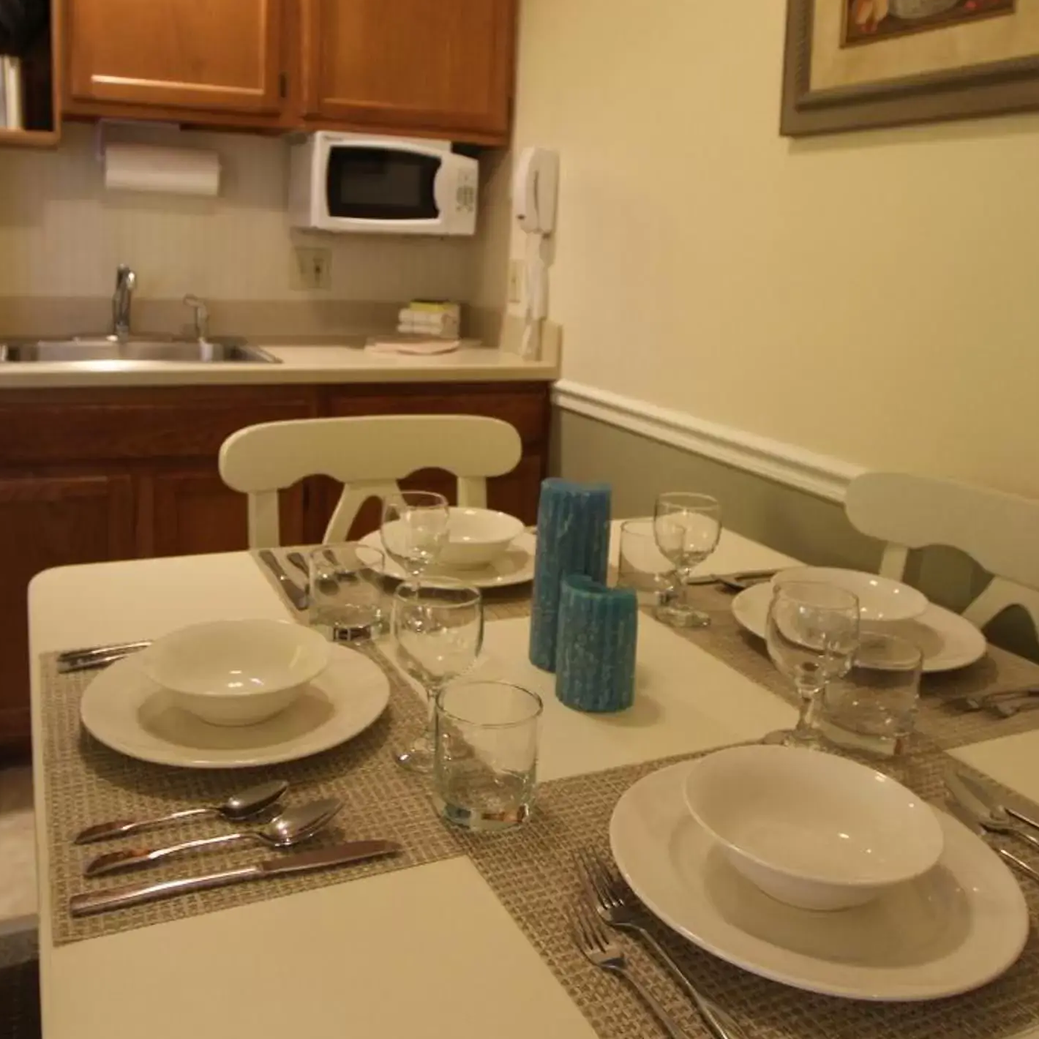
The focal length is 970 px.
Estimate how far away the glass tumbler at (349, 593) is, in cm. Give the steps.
Edge pixels: (344, 543), (344, 641)
True size parallel to the image plane ≈ 11.6 cm
Size in pixels = 641 - 543 = 98 px
Distance = focal length * true size / size in pixels = 970 * 11.6 / 98 = 114.8 cm
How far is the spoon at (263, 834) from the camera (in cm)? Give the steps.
Edge pixels: (82, 874), (342, 808)
True size parallel to the image plane ≈ 19.6 cm
Size in pixels = sqrt((342 - 82)^2 + (874 - 808)^2) = 268 px
Distance = focal length * true size / size in pixels = 970 * 19.6 / 268 = 70.9 cm
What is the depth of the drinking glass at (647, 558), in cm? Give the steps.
Edge pixels: (645, 517), (645, 607)
True size parallel to the image plane ≈ 12.5 cm
Size in pixels = 607 - 517 = 90 px
Distance = focal length * true size / size in pixels = 970 * 12.5 / 90 = 134.7 cm
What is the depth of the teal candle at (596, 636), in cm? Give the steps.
Edge pixels: (590, 578), (585, 713)
True size parallel to the image plane ≈ 12.8 cm
Size in pixels = sqrt((590 - 585)^2 + (713 - 578)^2) = 135 px
Distance = focal length * true size / size in pixels = 970 * 12.8 / 135 = 92.0 cm
